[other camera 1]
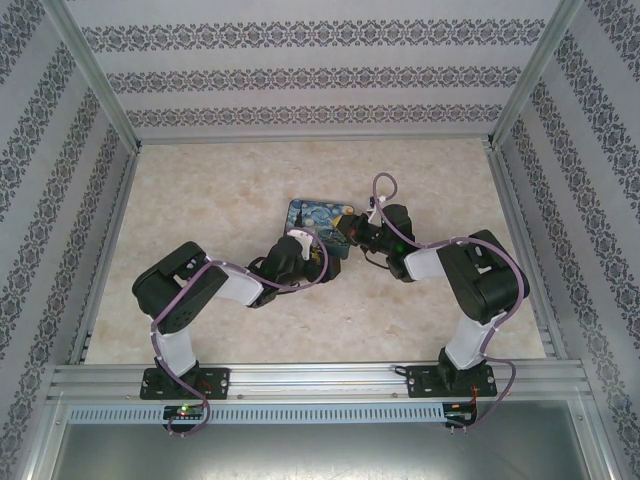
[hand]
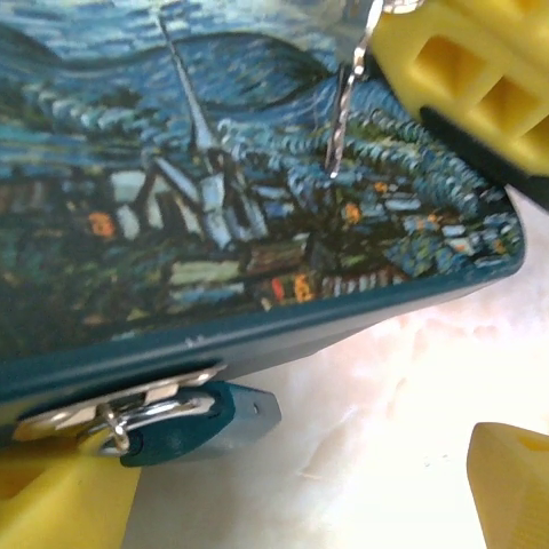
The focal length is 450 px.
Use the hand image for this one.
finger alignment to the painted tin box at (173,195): left: 0.6 inches, then up: 2.2 inches
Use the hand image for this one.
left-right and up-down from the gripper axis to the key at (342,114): right: 0.2 inches, then up: 2.5 inches
